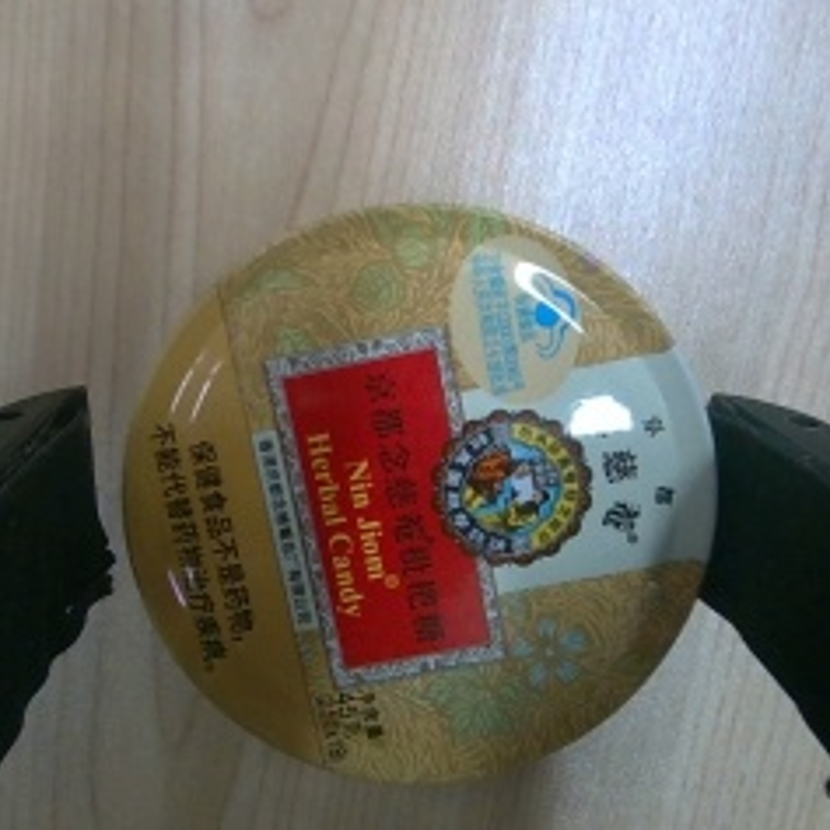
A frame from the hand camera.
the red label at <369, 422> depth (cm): 8.8
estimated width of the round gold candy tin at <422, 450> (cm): 6.1
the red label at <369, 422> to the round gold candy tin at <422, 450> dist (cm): 0.7
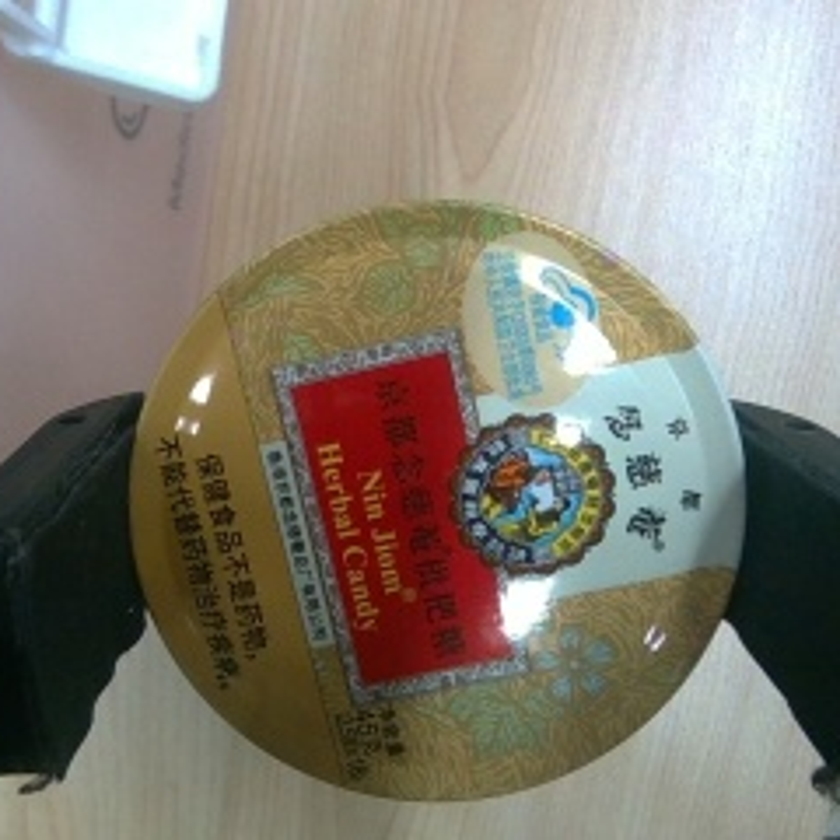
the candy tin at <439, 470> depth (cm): 8.3
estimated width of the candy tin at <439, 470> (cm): 6.9
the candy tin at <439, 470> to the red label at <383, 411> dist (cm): 0.9
